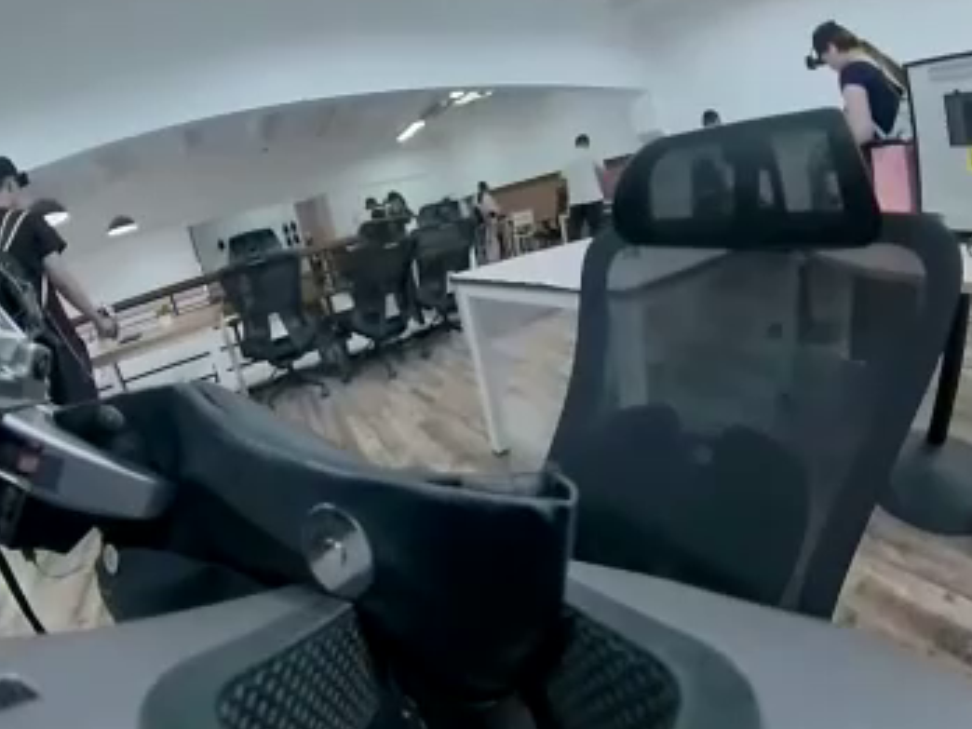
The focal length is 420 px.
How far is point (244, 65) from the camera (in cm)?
282.5
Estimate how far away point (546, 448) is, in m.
1.75
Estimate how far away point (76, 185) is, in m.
4.29
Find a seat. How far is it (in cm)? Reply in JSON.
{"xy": [263, 289], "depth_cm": 257.1}
